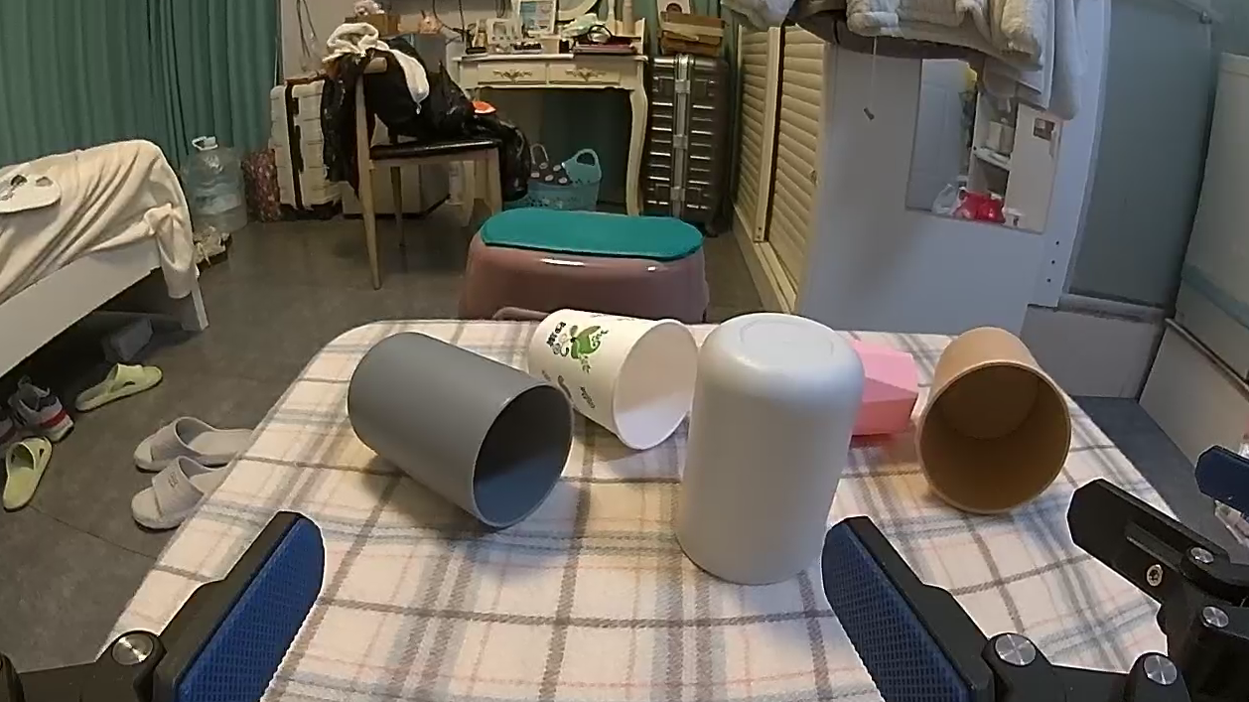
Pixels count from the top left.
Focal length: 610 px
(1) Rotate the picture 270 degrees clockwise. Does the grey cup located at x=475, y=439 end up above or below the brown cup located at x=993, y=426?
Solution: below
(2) From the viewpoint of someone facing the lens, which side is the brown cup located at x=993, y=426 on when compared to the grey cup located at x=475, y=439, right or left?
Solution: left
